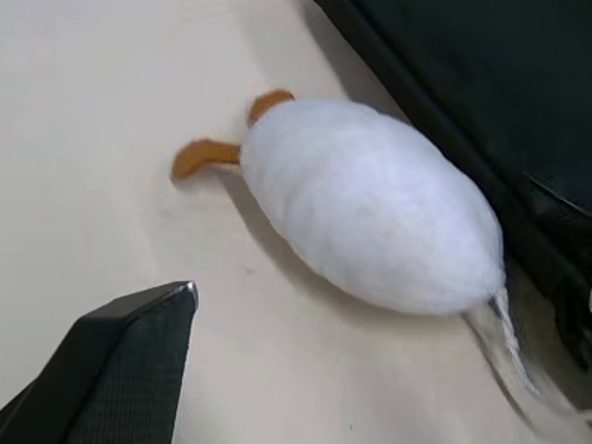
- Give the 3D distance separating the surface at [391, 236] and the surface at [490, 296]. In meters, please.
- Roughly 0.04 meters
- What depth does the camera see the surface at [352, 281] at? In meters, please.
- Roughly 0.18 meters
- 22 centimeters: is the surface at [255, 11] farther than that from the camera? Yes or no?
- Yes
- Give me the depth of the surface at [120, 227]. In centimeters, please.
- Roughly 21 centimeters
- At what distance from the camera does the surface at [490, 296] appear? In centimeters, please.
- Roughly 17 centimeters
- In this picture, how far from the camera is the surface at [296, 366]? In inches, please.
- Roughly 7 inches
